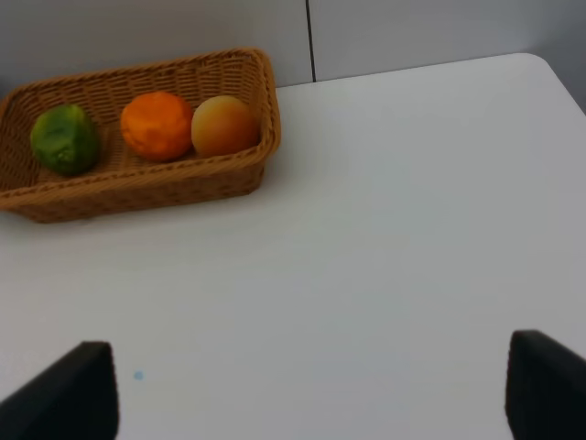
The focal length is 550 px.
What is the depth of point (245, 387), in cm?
41.4
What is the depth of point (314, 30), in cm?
62.5
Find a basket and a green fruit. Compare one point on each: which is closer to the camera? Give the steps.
Basket: at (124, 182), depth ≈ 48.9 cm
Green fruit: at (64, 135), depth ≈ 54.7 cm
Depths: 48.9 < 54.7
Closer to the camera: basket
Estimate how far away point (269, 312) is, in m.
0.458
